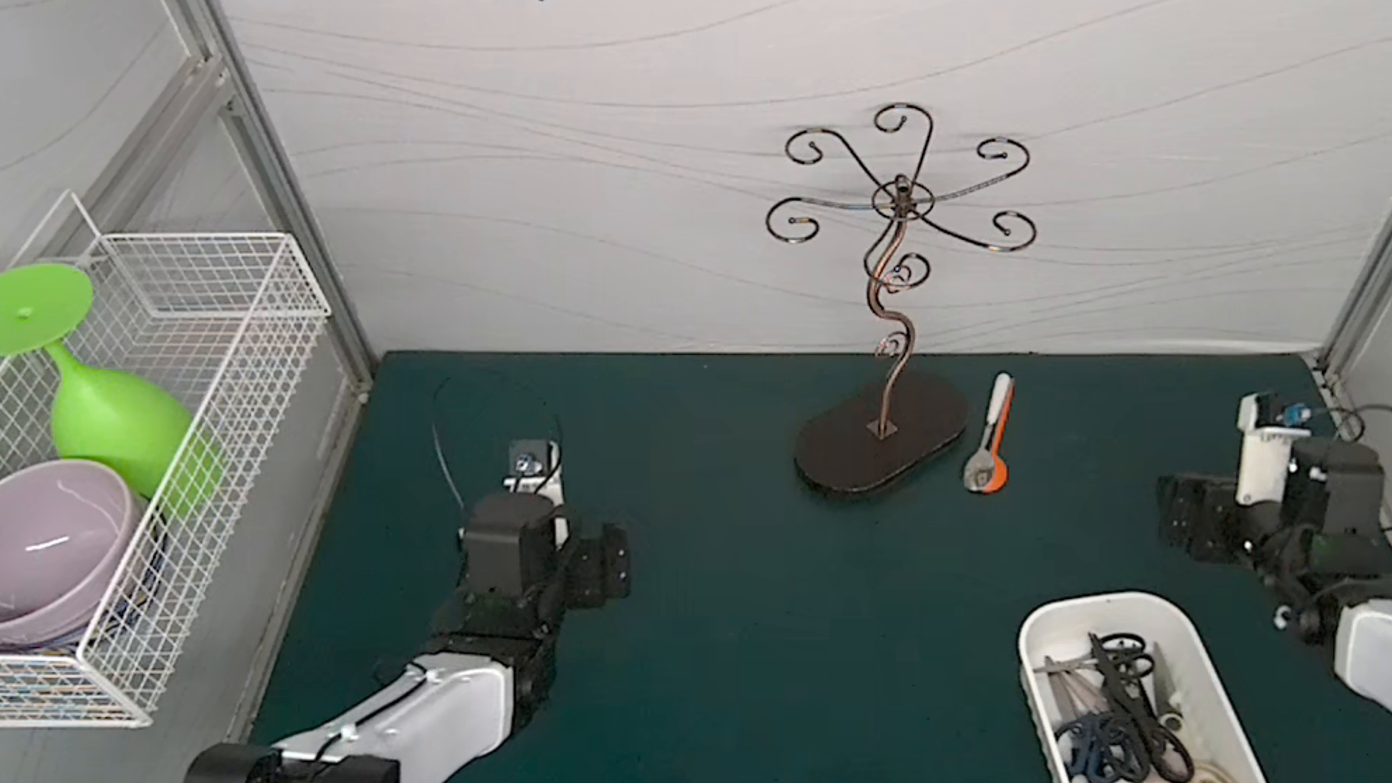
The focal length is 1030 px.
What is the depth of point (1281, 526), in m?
0.749
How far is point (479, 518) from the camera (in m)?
0.722
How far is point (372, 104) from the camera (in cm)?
100.4
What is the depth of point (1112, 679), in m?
0.950
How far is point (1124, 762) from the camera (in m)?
0.884
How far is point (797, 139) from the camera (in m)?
0.965
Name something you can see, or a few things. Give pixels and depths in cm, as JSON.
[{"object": "dark metal jewelry stand", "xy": [900, 205], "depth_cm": 92.3}, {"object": "white wire basket", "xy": [206, 324], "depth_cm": 82.2}, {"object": "green plastic goblet", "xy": [104, 414], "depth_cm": 64.6}, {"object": "lilac bowl", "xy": [49, 536], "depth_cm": 64.5}]
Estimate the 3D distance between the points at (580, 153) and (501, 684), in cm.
60.6
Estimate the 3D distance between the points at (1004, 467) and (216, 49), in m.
0.864
